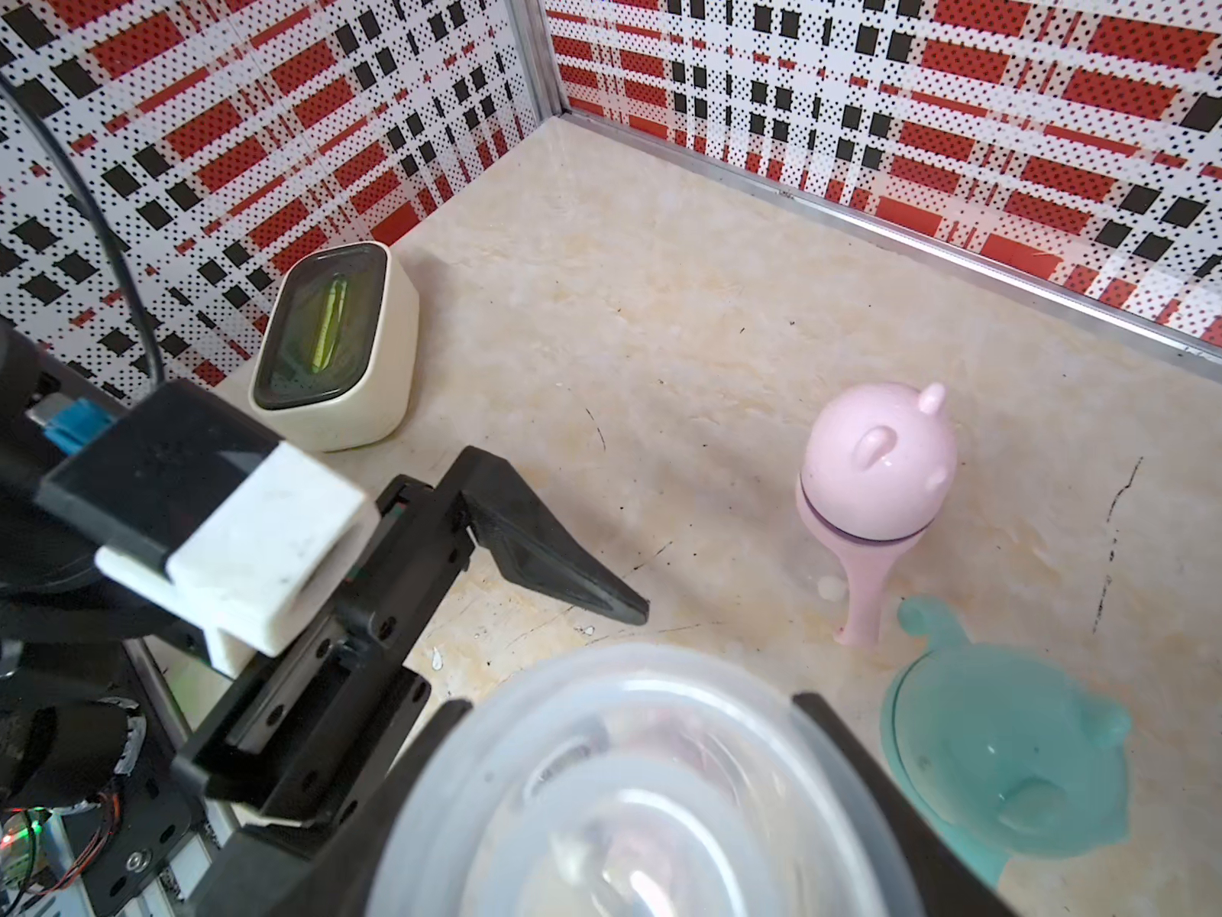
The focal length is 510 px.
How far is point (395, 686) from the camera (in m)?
0.187
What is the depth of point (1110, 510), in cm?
37.7
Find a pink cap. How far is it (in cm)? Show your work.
Pixel: (877, 472)
Opposite edges: (877, 384), (880, 540)
Apparent span = √((880 − 877)² + (540 − 384)²) = 156 px
True span ≈ 7.0 cm
Distance from the camera = focal length × true span ÷ apparent span = 510 × 7.0 ÷ 156 = 22.9 cm
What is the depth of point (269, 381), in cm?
45.7
